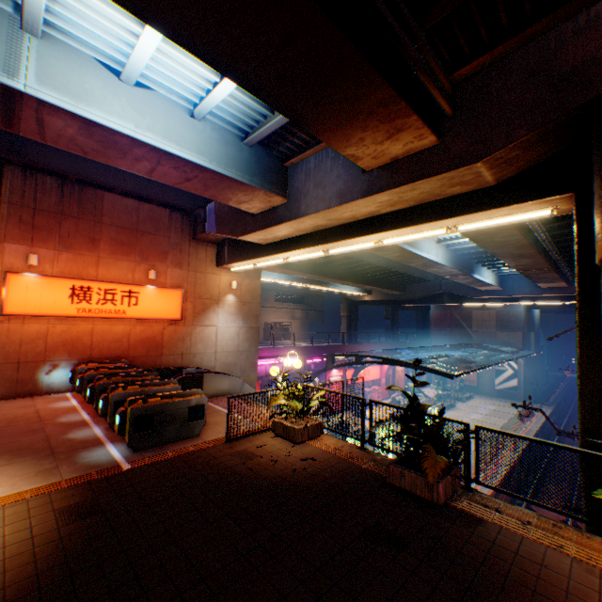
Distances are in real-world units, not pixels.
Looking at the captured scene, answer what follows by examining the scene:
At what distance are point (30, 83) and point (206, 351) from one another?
42.5ft

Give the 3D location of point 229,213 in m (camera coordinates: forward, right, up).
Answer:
(13.97, -3.34, 4.08)

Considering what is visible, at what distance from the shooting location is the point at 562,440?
1147 inches

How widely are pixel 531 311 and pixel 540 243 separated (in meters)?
35.6

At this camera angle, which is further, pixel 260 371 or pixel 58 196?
pixel 260 371

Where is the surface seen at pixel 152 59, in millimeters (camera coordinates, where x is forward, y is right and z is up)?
(7086, -3488, 5680)

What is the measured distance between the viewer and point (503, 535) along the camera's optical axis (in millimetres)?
4703

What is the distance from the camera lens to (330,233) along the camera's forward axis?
11.4 metres

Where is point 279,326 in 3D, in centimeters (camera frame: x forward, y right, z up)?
(5372, -378, -462)

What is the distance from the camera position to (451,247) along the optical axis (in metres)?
21.7

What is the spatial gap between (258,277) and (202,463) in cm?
1382

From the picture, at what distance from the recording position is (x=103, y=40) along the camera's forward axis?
6660 millimetres

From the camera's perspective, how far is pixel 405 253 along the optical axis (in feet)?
61.1

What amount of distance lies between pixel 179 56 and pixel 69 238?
9.56 metres

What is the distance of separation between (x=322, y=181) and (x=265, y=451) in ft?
26.8

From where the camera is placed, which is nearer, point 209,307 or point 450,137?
point 450,137

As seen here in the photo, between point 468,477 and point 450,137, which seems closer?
point 468,477

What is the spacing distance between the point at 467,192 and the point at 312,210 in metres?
4.52

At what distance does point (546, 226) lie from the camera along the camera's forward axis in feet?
54.3

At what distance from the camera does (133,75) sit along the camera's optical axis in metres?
7.12

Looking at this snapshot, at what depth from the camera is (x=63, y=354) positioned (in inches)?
490

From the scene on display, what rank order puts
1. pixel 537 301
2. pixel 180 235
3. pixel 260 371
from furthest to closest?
pixel 537 301 → pixel 260 371 → pixel 180 235

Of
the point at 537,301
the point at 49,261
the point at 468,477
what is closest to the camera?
the point at 468,477
